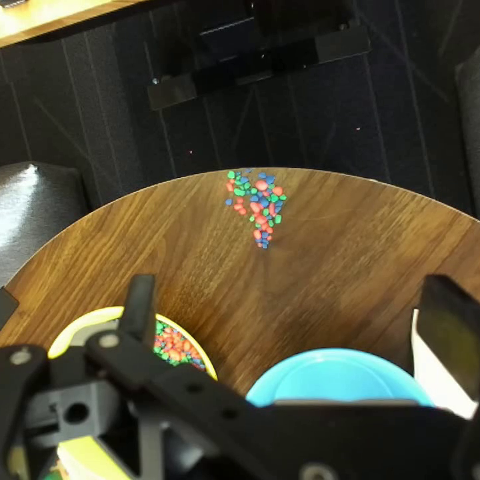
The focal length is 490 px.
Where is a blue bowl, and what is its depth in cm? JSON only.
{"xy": [329, 374], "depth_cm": 46.4}
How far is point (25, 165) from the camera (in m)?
1.279
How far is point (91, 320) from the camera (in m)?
0.458
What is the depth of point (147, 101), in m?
1.527
